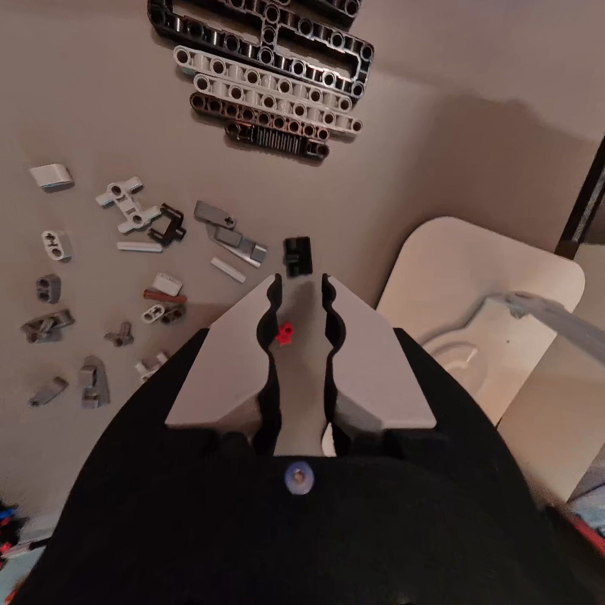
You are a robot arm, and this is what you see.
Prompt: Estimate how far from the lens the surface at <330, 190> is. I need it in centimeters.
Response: 15.5

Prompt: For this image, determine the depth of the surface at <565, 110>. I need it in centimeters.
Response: 15.8

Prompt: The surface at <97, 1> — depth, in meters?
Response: 0.112

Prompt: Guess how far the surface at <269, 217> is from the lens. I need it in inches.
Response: 6.1

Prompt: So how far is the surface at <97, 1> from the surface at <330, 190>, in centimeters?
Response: 13.3

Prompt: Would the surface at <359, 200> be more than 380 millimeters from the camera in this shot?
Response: nope

